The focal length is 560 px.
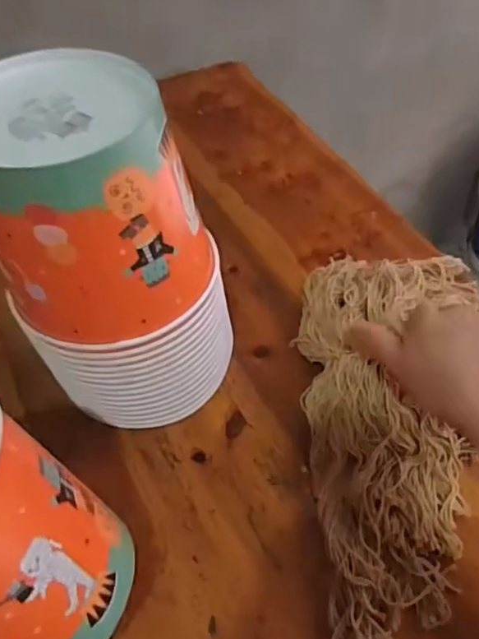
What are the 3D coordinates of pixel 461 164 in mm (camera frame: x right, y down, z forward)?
(576, -386, 1417)

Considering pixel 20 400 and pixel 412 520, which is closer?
pixel 412 520

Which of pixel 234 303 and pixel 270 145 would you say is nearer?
pixel 234 303

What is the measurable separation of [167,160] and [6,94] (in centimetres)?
11.0

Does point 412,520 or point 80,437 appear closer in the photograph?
point 412,520

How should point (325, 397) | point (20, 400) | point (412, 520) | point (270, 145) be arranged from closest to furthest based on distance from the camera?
point (412, 520)
point (325, 397)
point (20, 400)
point (270, 145)

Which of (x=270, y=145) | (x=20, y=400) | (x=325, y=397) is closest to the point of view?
(x=325, y=397)

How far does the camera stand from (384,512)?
1.283 ft

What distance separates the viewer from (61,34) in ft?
2.784

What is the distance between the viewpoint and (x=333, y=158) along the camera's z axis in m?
0.740

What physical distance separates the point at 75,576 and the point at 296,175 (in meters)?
0.549

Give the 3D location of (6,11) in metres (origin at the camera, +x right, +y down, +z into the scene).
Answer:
(-0.277, -0.371, 0.810)

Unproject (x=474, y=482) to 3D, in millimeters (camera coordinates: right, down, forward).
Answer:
(200, 138, 431)

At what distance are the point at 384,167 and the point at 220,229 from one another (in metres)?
0.799

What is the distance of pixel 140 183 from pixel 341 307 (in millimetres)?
219

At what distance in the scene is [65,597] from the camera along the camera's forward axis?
12.17 inches

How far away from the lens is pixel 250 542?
1.412 feet

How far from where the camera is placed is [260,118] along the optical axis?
2.605 ft

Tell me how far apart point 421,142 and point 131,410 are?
1082mm

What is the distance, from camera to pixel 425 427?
439 mm

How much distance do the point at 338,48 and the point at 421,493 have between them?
0.943 m

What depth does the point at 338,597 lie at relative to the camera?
1.230 ft

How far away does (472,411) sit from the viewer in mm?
347
